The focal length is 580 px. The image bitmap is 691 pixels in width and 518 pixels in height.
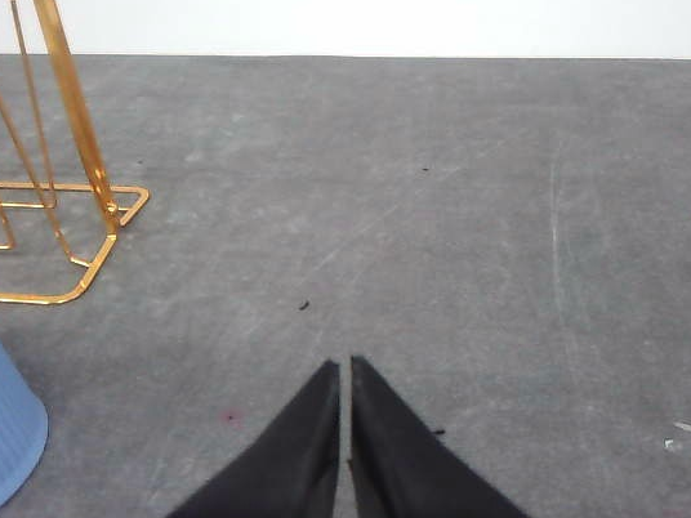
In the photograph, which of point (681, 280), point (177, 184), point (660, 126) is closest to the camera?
point (681, 280)

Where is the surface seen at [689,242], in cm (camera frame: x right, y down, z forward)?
(21.1, -1.0, 36.1)

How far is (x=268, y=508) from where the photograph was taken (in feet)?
0.24

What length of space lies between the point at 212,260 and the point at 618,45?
54.0 centimetres

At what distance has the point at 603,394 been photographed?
26.5 centimetres

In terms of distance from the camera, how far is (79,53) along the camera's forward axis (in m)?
0.70

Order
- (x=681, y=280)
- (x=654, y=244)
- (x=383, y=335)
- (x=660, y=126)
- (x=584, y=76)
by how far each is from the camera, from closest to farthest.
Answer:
(x=383, y=335) < (x=681, y=280) < (x=654, y=244) < (x=660, y=126) < (x=584, y=76)

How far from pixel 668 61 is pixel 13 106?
69.2 centimetres

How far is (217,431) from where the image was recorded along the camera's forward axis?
0.25 m

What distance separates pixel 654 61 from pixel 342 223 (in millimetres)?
482

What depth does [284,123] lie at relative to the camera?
0.52 meters

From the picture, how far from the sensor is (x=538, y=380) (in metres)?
0.27

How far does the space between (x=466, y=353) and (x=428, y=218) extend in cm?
12.4

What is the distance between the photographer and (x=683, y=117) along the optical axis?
519 mm

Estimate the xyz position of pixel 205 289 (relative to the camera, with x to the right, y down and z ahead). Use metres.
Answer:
(-0.079, 0.017, 0.329)

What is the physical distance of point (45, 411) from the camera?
26.0 centimetres

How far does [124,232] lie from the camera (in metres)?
0.38

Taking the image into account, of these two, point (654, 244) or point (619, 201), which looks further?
point (619, 201)

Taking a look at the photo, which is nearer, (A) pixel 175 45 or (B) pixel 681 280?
(B) pixel 681 280

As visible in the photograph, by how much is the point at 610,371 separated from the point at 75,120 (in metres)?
0.30

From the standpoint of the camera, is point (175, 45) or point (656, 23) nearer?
point (656, 23)

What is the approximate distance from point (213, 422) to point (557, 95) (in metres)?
0.47

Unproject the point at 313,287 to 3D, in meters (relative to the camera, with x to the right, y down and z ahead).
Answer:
(-0.018, 0.016, 0.329)
